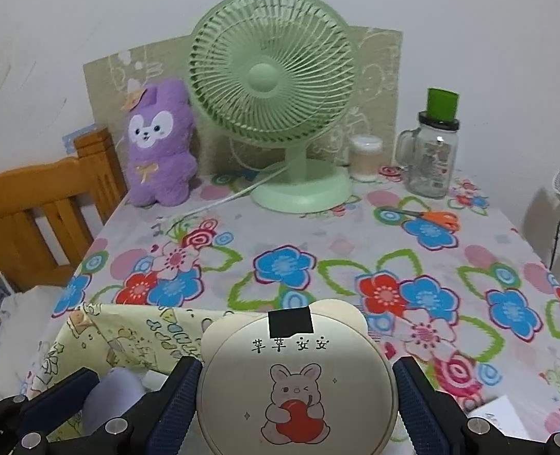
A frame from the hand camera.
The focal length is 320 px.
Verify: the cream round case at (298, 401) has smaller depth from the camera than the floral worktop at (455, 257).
Yes
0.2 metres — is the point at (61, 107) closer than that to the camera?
No
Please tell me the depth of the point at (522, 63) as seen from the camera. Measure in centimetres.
Roughly 47.2 centimetres
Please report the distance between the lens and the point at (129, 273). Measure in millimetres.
Roughly 392 millimetres
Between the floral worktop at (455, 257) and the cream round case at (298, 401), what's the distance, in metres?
Roughly 0.362 metres
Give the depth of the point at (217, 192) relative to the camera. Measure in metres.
Roughly 0.558 metres
